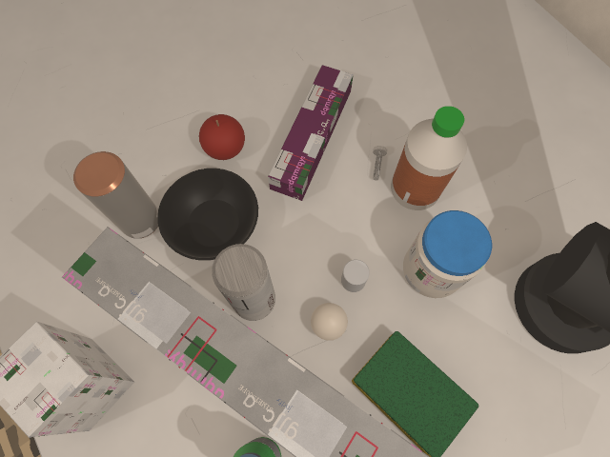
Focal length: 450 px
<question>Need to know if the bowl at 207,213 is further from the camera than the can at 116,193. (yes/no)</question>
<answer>Yes.</answer>
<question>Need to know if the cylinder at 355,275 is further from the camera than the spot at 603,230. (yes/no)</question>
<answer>Yes.</answer>
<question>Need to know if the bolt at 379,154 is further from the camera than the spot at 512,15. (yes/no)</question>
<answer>No.</answer>
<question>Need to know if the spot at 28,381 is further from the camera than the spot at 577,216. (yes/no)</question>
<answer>No.</answer>
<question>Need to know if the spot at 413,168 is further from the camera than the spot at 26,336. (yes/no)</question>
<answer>Yes.</answer>
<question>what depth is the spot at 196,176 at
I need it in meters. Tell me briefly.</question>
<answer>It's roughly 0.585 m from the lens.</answer>
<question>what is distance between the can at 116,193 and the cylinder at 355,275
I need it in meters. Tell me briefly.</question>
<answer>Around 0.276 m, point to point.</answer>
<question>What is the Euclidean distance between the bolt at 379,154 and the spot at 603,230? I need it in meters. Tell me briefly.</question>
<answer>The distance is about 0.278 m.</answer>
